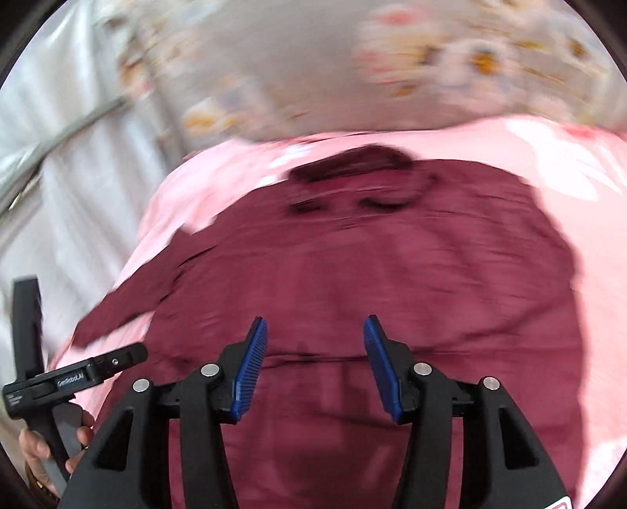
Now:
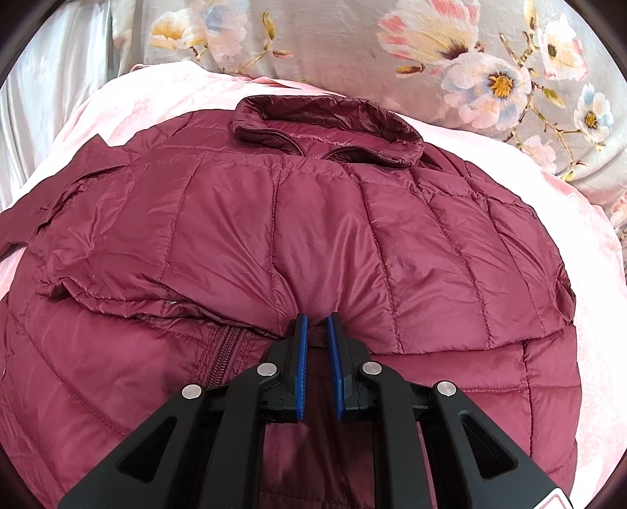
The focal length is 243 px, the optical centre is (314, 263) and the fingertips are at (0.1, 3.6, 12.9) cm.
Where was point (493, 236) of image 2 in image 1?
[495, 234]
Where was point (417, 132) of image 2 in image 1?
[421, 159]
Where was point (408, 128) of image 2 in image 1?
[412, 158]
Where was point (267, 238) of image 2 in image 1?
[326, 297]
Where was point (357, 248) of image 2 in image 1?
[390, 288]
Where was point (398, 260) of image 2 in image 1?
[421, 288]
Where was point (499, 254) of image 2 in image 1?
[502, 249]
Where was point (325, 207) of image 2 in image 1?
[362, 263]
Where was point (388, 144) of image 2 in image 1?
[404, 176]
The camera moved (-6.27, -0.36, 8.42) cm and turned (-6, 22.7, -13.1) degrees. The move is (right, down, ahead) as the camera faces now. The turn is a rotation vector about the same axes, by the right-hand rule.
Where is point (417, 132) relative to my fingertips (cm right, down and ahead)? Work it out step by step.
Same point in image 1: (421, 159)
Lens distortion: large, but it has little effect on this depth
Corrected for the turn = (421, 159) rotated by (6, -22.7, 13.1) degrees = (343, 155)
Disparity in x = 343 - 417 = -74 px
Pixels from centre = 343 - 314 = 29 px
Depth = (focal length × move right - pixels from centre × move ahead) / disparity = (243 × (-6.27) - 29 × 8.42) / (-74) = (-1523.61 - 244.18) / (-74) = -1767.79 / (-74) = 23.9 cm
Right of the camera ≈ 12.3 cm
Down from the camera ≈ -15.5 cm
Offset = (right, down, depth) - fingertips = (12.3, -15.5, 23.9) - (0.1, 3.6, 12.9) = (12.2, -19.1, 11.0) cm
Between the fingers? no
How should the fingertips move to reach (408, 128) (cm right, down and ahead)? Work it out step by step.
Same point in image 1: (412, 158)
Lens distortion: large, but it has little effect on this depth
Corrected for the turn = (412, 158) rotated by (6, -22.7, 13.1) degrees = (336, 151)
Disparity in x = 336 - 408 = -72 px
Pixels from centre = 336 - 314 = 22 px
Depth = (focal length × move right - pixels from centre × move ahead) / disparity = (243 × (-6.27) - 22 × 8.42) / (-72) = (-1523.61 - 185.24) / (-72) = -1708.85 / (-72) = 23.7 cm
Right of the camera ≈ 10.9 cm
Down from the camera ≈ -15.8 cm
Offset = (right, down, depth) - fingertips = (10.9, -15.8, 23.7) - (0.1, 3.6, 12.9) = (10.8, -19.4, 10.8) cm
Between the fingers? no
